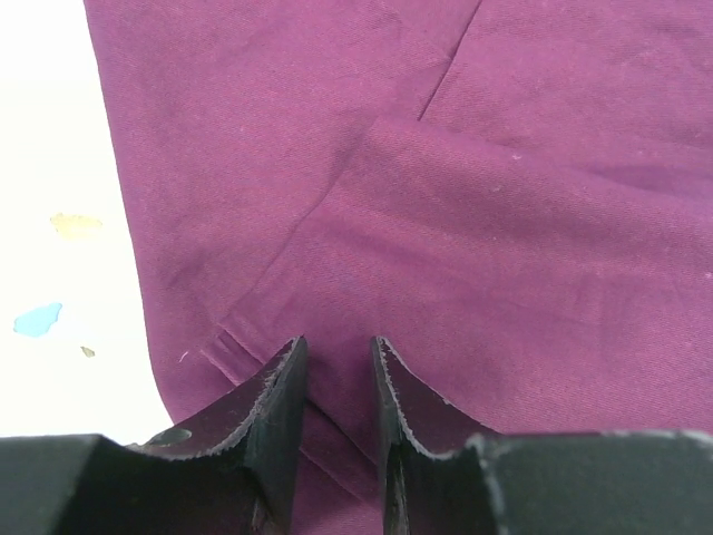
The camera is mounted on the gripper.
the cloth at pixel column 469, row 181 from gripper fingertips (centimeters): 7
